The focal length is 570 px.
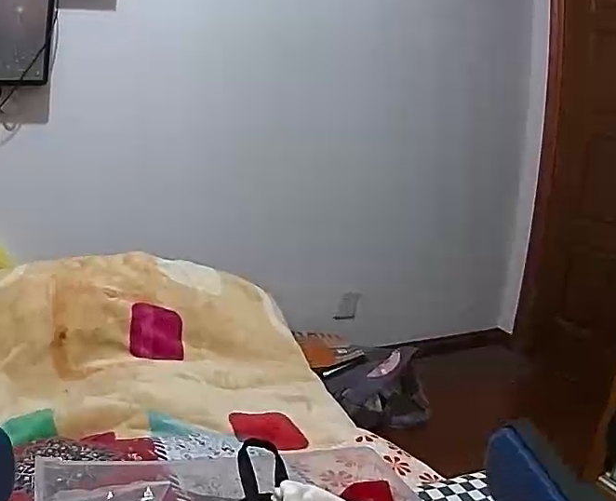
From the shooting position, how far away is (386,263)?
2.097 meters

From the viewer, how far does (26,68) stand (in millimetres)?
1297

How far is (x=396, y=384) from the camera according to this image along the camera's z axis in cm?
171.4

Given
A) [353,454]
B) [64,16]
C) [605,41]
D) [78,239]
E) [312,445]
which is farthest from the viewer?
[605,41]

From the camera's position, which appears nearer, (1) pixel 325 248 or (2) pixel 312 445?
(2) pixel 312 445

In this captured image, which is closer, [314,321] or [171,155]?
[171,155]

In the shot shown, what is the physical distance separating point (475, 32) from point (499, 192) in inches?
26.23

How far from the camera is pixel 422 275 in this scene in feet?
7.217

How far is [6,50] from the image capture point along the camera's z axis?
1259 millimetres

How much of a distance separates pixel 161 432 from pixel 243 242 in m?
1.237

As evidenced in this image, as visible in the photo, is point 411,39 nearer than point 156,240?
No

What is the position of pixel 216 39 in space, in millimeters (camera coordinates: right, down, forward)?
(-261, -624, 1597)

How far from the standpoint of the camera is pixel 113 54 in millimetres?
1464

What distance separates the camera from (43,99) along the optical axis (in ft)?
4.604

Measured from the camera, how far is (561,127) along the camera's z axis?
2153 millimetres

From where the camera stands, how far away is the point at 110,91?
1489 millimetres

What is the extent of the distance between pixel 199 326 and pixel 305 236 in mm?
1052

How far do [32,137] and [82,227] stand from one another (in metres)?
0.299

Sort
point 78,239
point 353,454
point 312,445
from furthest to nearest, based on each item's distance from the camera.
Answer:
point 78,239 > point 312,445 > point 353,454

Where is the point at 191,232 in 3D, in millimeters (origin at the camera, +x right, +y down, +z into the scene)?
(-352, -56, 1707)

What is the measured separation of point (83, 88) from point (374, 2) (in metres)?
1.006

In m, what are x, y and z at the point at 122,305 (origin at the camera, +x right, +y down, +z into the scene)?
(-0.275, 0.082, 0.816)

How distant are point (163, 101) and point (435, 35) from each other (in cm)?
104.0
